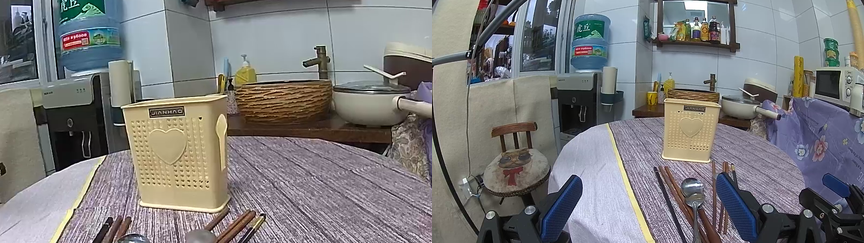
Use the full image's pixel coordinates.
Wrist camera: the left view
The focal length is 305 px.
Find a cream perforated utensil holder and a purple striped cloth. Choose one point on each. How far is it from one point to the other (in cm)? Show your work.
Cream perforated utensil holder: at (179, 155), depth ≈ 40.9 cm
Purple striped cloth: at (312, 220), depth ≈ 35.7 cm
Offset across the image ≈ 18.8 cm
Depth offset = 40.9 − 35.7 = 5.2 cm
Distance = √(offset across the image² + depth offset²) = √(18.8² + 5.2²) = 19.5 cm
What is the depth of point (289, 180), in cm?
50.5
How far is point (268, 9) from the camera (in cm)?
126.4
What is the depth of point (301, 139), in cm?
76.9
